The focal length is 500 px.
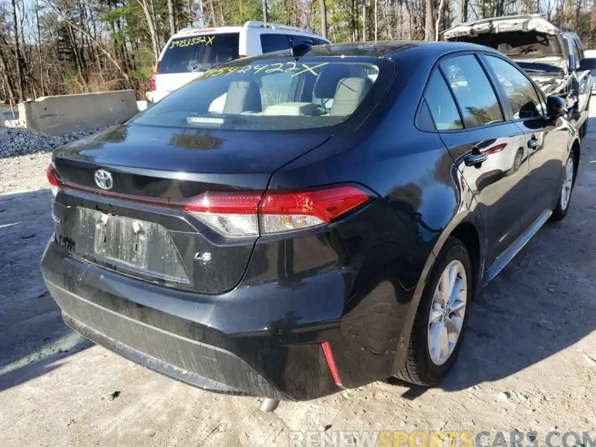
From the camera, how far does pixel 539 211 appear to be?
12.8 ft

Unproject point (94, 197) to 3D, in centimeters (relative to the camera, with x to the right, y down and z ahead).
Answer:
(-87, -11, 212)

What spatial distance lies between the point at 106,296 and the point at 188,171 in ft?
2.27

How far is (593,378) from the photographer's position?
8.61ft

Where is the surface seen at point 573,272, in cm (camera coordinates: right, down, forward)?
(216, 38, 388)

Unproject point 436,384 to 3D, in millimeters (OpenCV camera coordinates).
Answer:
(721, 839, 2569)

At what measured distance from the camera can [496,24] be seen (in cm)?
892

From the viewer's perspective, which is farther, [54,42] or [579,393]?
[54,42]

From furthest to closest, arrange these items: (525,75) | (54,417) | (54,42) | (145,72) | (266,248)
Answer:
(54,42) → (145,72) → (525,75) → (54,417) → (266,248)

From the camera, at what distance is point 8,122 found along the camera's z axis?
44.7ft

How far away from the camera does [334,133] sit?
2026 millimetres

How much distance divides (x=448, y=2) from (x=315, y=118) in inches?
1548

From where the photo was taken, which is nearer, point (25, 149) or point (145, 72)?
point (25, 149)

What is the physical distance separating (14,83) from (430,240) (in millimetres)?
38828

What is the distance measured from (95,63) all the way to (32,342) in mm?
38993

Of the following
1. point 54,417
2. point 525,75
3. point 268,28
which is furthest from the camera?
point 268,28

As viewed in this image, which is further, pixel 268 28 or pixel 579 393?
pixel 268 28

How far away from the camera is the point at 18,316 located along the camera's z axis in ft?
11.3

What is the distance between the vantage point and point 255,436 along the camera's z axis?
2291 millimetres

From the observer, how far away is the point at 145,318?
1.98 meters

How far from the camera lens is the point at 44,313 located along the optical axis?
346 cm

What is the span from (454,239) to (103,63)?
39685mm

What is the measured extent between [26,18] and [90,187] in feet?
133
